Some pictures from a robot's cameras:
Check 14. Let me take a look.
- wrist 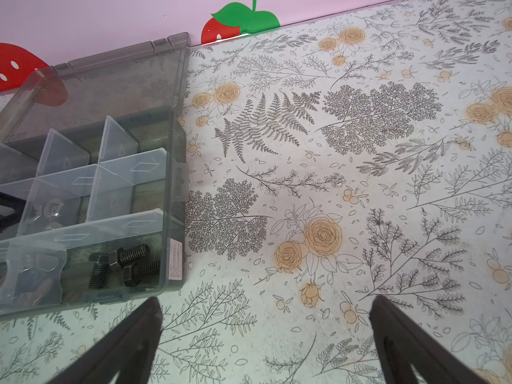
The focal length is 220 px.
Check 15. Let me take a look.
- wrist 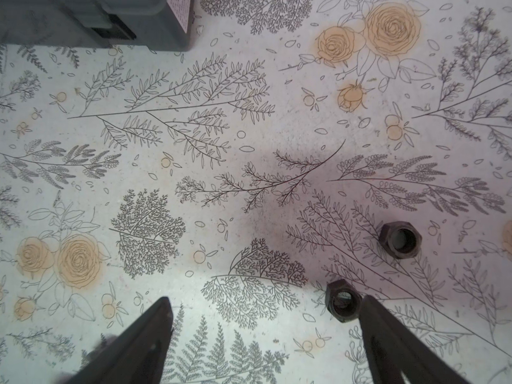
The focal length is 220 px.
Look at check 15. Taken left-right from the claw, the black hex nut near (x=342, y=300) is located 53 mm to the right.
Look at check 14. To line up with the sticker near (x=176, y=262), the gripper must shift left.
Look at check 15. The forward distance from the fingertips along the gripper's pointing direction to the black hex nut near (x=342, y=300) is 36 mm.
